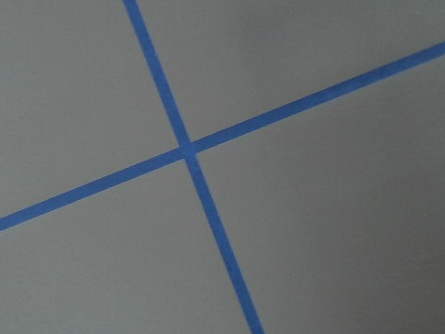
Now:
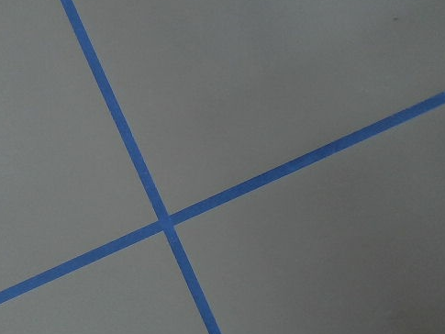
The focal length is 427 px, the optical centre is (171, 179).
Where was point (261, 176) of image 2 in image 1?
[296, 103]
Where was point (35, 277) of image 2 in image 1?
[41, 203]
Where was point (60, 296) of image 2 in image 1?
[68, 225]
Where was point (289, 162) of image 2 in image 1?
[327, 89]
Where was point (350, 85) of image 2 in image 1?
[400, 6]
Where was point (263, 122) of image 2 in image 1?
[302, 42]
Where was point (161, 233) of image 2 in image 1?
[182, 161]
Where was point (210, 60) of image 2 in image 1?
out of view
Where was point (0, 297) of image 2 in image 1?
[3, 223]
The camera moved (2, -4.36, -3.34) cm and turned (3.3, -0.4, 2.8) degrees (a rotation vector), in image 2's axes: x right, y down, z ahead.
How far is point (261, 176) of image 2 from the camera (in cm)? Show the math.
Same point in image 1: (296, 103)
Lens distortion: small
Corrected for the turn = (296, 103) rotated by (-3.3, 0.4, -2.8) degrees = (295, 122)
Parallax in y = 122 - 176 = -54 px
Pixels from centre = 122 - 179 = -57 px
Depth = (focal length * move down - pixels from centre * move ahead) / parallax = (427 * (-4.36) - (-57) * (-3.34)) / (-54) = (-1861.72 - 190.38) / (-54) = -2052.1 / (-54) = 38.0 cm
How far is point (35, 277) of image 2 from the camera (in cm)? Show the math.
Same point in image 1: (41, 203)
Lens distortion: small
Corrected for the turn = (41, 203) rotated by (-3.3, 0.4, -2.8) degrees = (45, 234)
Parallax in y = 234 - 277 = -43 px
Pixels from centre = 234 - 179 = 55 px
Depth = (focal length * move down - pixels from centre * move ahead) / parallax = (427 * (-4.36) - 55 * (-3.34)) / (-43) = (-1861.72 - (-183.7)) / (-43) = -1678.02 / (-43) = 39.0 cm
